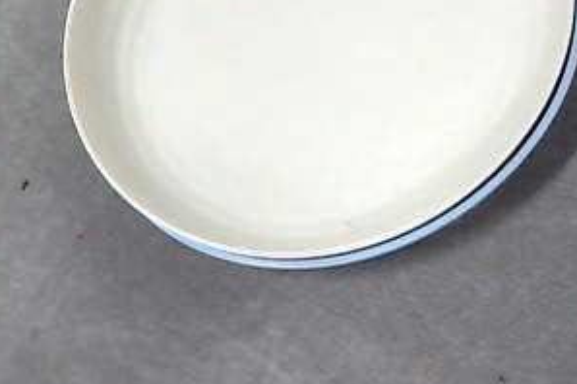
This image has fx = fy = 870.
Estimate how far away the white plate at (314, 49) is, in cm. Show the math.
Real size ≈ 20.8 cm
Opposite edges: (64, 58), (566, 58)
Size in the image = 566 - 64 = 502 px
Distance from the camera = focal length × real size / size in the image = 870 × 20.8 / 502 = 36.0 cm
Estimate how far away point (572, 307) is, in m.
0.31
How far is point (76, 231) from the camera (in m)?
0.39
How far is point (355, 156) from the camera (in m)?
0.35
